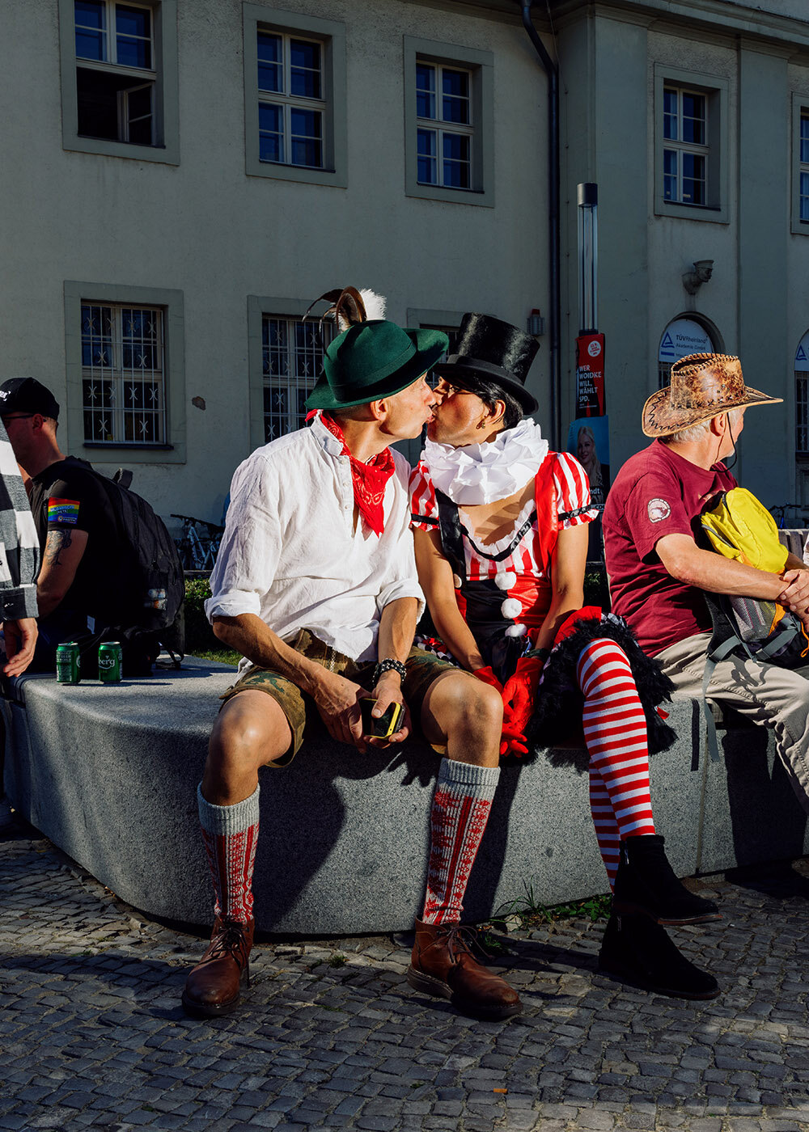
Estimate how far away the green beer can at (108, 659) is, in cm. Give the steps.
Edge pixels: (110, 641), (110, 682)
True size ≈ 16.1 cm
Size in the image = 682 − 641 = 41 px
Focal length ≈ 1230 px
Distance from the camera = focal length × true size / size in the image = 1230 × 16.1 / 41 = 483.0 cm
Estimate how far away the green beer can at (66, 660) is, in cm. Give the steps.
Edge pixels: (67, 642), (68, 683)
True size ≈ 16.0 cm
Size in the image = √((68 − 67)² + (683 − 642)²) = 41 px
Distance from the camera = focal length × true size / size in the image = 1230 × 16.0 / 41 = 480.0 cm
